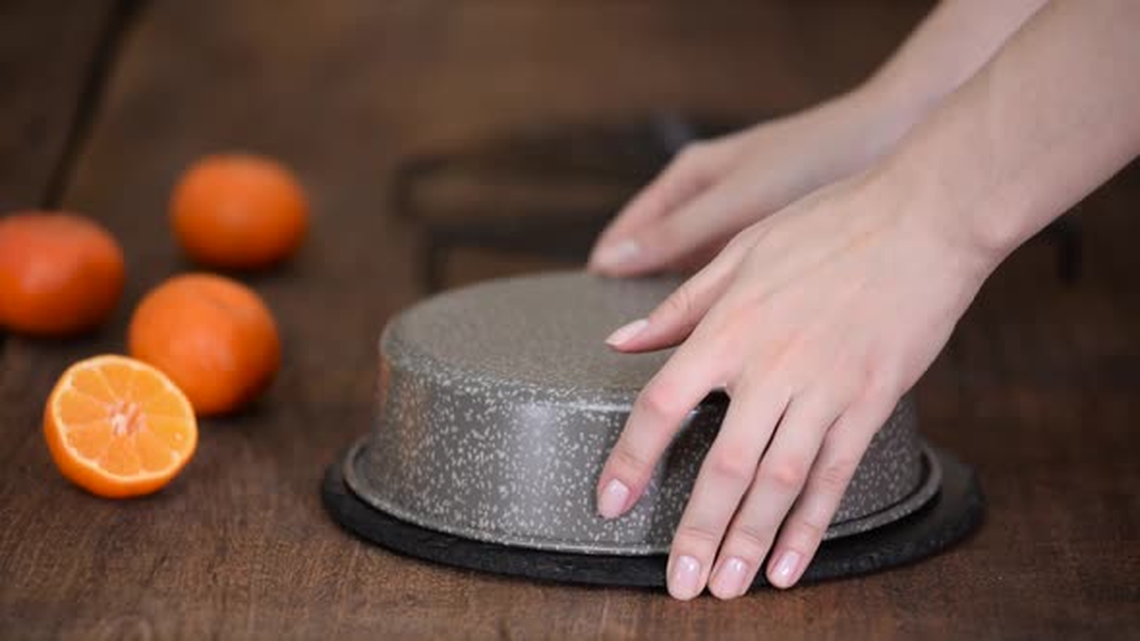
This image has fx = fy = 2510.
What is the real-world size of the speckled cake pan seen at (553, 423) at its longest?
1) 93 millimetres
2) 197 millimetres
3) 135 millimetres
4) 64 millimetres
Answer:
2) 197 millimetres
I'd like to know the width of the tangerine seen at (207, 340).
1) 34 millimetres
2) 107 millimetres
3) 61 millimetres
Answer:
3) 61 millimetres
What gripper opening do I need for the halved tangerine seen at (118, 427)?
1) 108 millimetres
2) 28 millimetres
3) 55 millimetres
4) 15 millimetres
Answer:
3) 55 millimetres
what's the real distance the speckled cake pan seen at (553, 423) to the halved tangerine seen at (118, 427)
1) 291 millimetres
2) 173 millimetres
Answer:
2) 173 millimetres
nearer the camera? the tangerine seen at (207, 340) or the speckled cake pan seen at (553, 423)
1) the tangerine
2) the speckled cake pan
Answer:
2) the speckled cake pan
